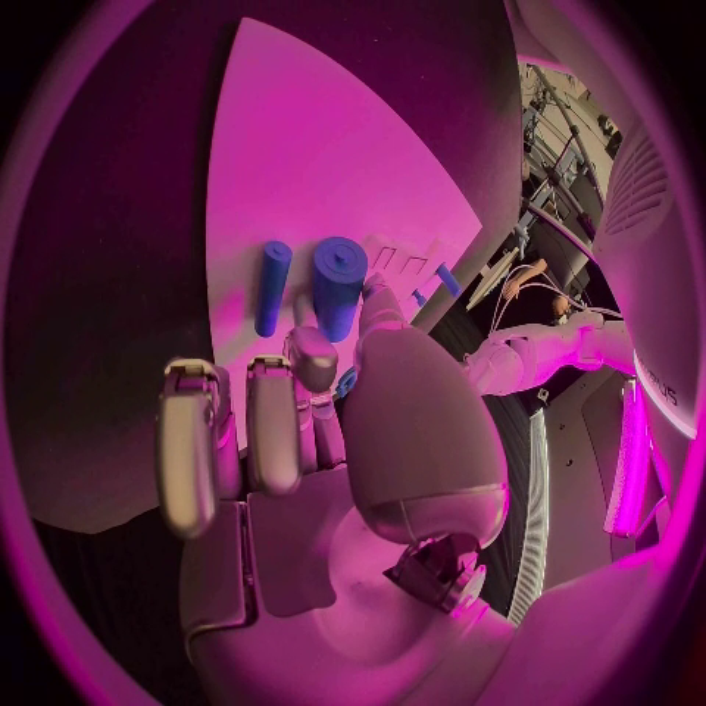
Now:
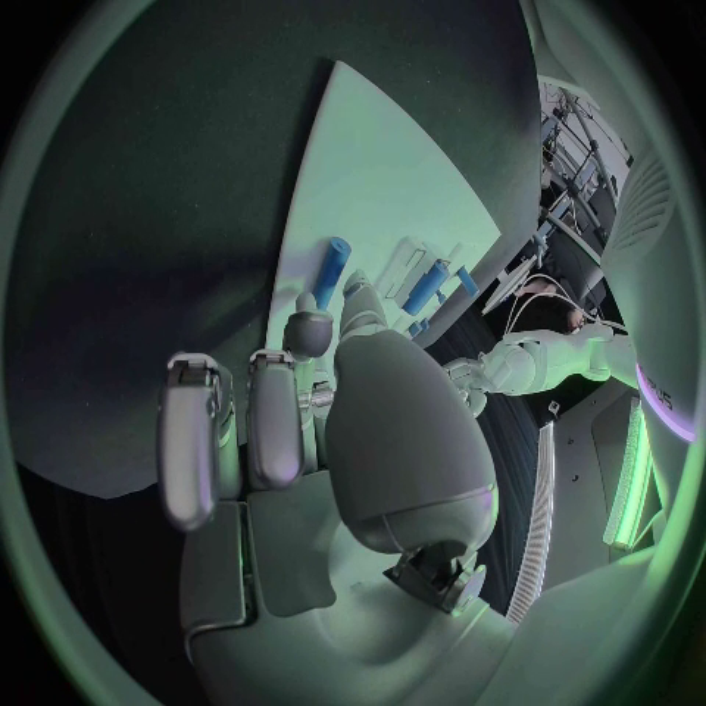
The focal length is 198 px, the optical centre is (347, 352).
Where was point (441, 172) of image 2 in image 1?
[408, 152]
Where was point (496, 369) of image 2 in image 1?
[481, 372]
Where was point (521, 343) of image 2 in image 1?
[508, 341]
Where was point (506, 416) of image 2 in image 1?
[496, 410]
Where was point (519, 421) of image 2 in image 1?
[510, 412]
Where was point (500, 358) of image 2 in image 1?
[485, 359]
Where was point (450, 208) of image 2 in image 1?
[423, 196]
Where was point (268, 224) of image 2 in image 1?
[188, 236]
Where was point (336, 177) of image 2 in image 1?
[263, 165]
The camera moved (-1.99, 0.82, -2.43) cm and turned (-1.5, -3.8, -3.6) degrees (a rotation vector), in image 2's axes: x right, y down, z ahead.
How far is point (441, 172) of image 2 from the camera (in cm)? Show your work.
Match in image 1: (408, 152)
Lens distortion: too large to triangulate
Depth by eye ≈ 11.4 cm
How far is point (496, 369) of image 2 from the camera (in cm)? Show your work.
Match in image 1: (481, 372)
Lens distortion: too large to triangulate
Depth by eye ≈ 34.8 cm
